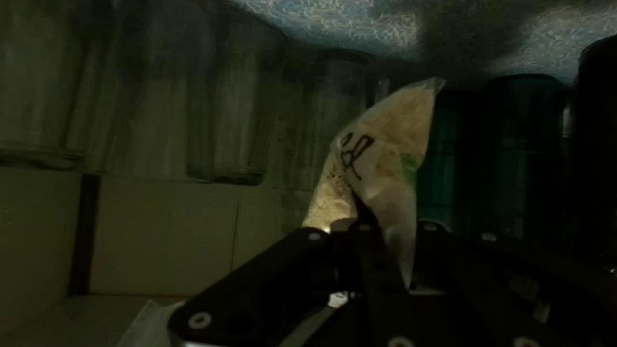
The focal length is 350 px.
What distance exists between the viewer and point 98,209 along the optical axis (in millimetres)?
436

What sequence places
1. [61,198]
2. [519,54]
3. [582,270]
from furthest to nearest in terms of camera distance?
[61,198]
[519,54]
[582,270]

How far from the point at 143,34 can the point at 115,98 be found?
54 millimetres

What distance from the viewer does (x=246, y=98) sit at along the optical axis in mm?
301

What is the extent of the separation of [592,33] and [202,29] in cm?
31.9

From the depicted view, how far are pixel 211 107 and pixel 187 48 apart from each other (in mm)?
49

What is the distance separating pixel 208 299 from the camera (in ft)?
0.297

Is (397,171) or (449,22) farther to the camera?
(449,22)

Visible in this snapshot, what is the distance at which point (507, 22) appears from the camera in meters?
0.284

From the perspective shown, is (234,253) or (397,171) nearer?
(397,171)

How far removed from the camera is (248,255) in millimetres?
442

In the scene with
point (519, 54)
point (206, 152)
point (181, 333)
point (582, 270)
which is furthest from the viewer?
point (519, 54)

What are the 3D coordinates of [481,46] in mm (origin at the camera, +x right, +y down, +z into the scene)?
(158, -118, 328)

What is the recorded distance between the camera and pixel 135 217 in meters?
0.435

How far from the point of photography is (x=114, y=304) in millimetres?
414

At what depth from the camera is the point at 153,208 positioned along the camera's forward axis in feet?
1.435

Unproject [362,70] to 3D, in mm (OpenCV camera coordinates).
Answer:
(55, -109, 370)

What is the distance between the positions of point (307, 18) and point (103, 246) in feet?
1.174

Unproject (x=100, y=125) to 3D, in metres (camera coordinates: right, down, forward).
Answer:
(-0.161, -0.038, 0.271)

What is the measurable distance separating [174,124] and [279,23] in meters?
0.126

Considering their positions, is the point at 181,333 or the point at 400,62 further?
the point at 400,62

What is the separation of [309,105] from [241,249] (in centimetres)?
20.1

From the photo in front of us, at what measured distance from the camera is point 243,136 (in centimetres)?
29.8
